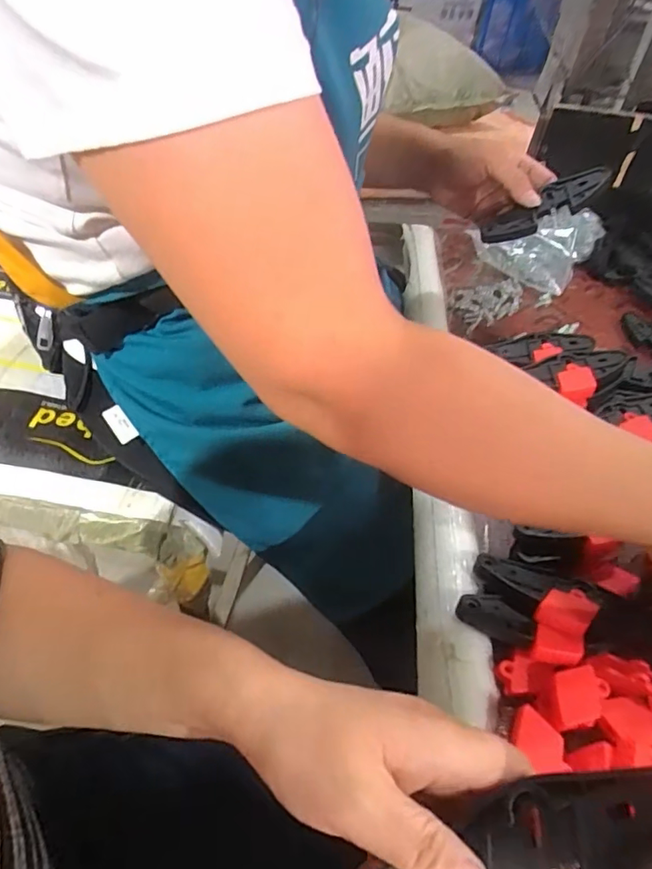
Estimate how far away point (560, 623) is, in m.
0.34
